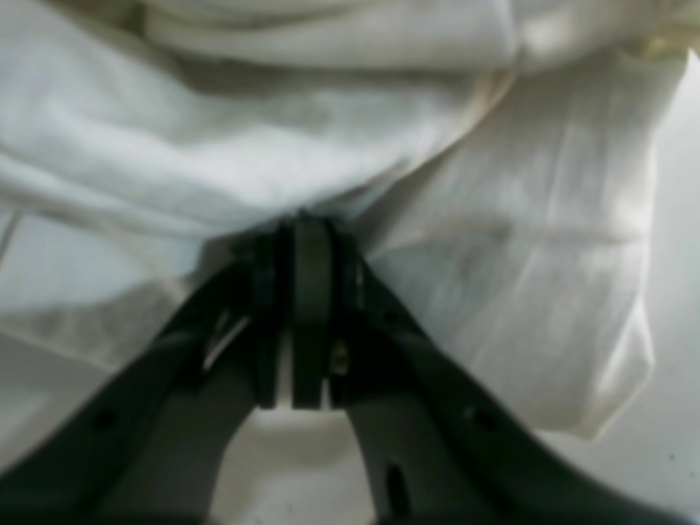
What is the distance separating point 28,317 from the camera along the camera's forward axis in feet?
0.297

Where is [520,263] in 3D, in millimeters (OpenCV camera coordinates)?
(43, 0, 119)

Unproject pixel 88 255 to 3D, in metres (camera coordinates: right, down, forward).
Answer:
(-0.059, -0.002, 0.093)

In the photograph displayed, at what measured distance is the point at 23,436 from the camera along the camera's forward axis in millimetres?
101

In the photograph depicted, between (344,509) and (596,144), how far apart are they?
0.403ft

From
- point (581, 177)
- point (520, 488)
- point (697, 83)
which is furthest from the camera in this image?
point (697, 83)

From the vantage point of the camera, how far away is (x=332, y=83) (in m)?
0.105

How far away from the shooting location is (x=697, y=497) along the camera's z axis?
0.594 ft

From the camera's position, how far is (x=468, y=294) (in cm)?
11.8

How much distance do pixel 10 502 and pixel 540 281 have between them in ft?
0.385

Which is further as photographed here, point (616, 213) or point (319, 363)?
point (616, 213)

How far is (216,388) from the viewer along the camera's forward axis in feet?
0.253

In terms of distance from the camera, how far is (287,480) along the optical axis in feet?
0.400

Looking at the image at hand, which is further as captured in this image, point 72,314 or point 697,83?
point 697,83

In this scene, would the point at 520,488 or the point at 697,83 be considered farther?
the point at 697,83

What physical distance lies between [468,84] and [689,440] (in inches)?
6.40

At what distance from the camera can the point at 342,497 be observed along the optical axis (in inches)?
5.01

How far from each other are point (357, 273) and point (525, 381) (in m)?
0.060

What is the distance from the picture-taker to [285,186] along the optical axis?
97 millimetres

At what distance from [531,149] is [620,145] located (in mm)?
25

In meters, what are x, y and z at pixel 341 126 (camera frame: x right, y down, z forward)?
(-0.002, -0.031, 0.102)

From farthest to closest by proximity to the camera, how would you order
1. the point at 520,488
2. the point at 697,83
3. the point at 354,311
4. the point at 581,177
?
the point at 697,83 > the point at 581,177 > the point at 354,311 > the point at 520,488

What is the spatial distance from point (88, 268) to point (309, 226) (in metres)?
0.051
